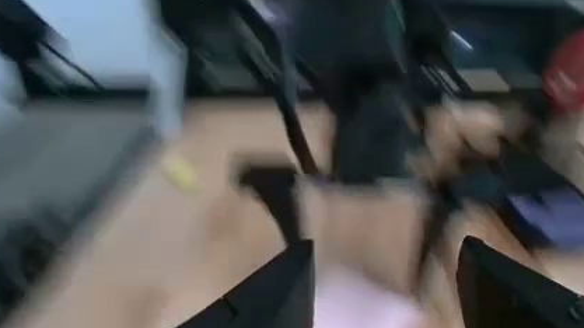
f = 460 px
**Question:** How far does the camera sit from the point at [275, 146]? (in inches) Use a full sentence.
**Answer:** The camera is separated from the point at [275, 146] by 23.9 in.

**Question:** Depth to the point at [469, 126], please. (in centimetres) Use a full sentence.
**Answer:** Along the camera's viewing axis, the point at [469, 126] is 63.8 cm out.

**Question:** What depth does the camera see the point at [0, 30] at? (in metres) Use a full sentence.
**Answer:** Along the camera's viewing axis, the point at [0, 30] is 0.688 m out.

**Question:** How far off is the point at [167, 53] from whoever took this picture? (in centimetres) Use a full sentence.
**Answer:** Along the camera's viewing axis, the point at [167, 53] is 68.8 cm out.

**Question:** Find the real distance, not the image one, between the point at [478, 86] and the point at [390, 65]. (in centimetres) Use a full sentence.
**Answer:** From the point at [478, 86] to the point at [390, 65] it is 54.5 cm.

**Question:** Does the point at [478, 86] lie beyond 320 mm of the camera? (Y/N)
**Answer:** Y

